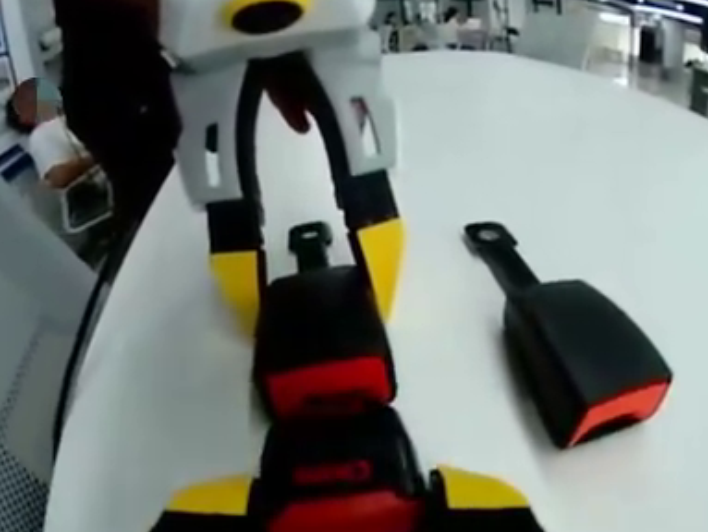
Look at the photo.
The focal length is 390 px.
What's the difference between how far pixel (176, 202) is and how far pixel (78, 514) is from the camera? Roughly is fine.
=> about 0.24 m
Given pixel (354, 237) and pixel (265, 154), return the one closer to the camera.
=> pixel (354, 237)
If I drew a straight line from pixel (84, 337) to pixel (87, 499), how long would it be? Roughly is fine.
=> about 0.12 m
which is deeper pixel (84, 337) or pixel (387, 128)
=> pixel (84, 337)
What's the camera depth reading for pixel (87, 499)? Roughly is fine.
=> about 0.11 m
How far are pixel (176, 202) and pixel (78, 514) from each other? Roughly is fine.
=> about 0.30 m
